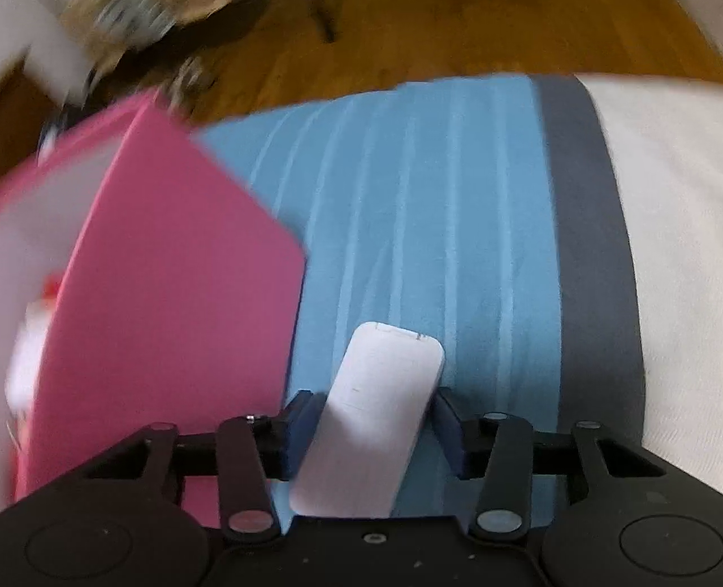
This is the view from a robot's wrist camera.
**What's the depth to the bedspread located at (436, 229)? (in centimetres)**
It's 17.7 centimetres away.

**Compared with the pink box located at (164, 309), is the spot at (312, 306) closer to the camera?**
no

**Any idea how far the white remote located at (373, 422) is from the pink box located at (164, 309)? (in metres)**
The distance is about 0.082 metres.

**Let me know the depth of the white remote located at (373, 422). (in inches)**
The depth is 5.8 inches.

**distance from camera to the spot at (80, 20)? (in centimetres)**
I'd say 98.9 centimetres.

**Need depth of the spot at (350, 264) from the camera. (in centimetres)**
Its depth is about 18.5 centimetres.

